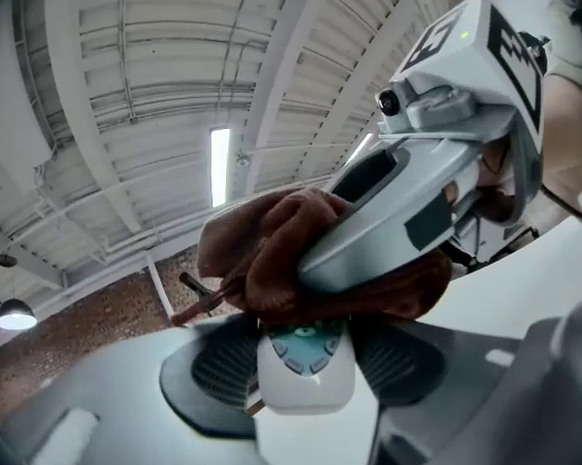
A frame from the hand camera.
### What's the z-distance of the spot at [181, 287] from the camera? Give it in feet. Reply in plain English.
Looks like 8 feet.

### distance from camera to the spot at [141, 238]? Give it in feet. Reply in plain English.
7 feet, roughly.

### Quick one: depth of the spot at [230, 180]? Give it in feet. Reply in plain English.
About 9 feet.

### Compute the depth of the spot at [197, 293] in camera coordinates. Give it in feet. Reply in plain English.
It's about 2 feet away.

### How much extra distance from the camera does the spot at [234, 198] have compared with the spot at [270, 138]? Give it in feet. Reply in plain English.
The spot at [234, 198] is 2 feet farther back.

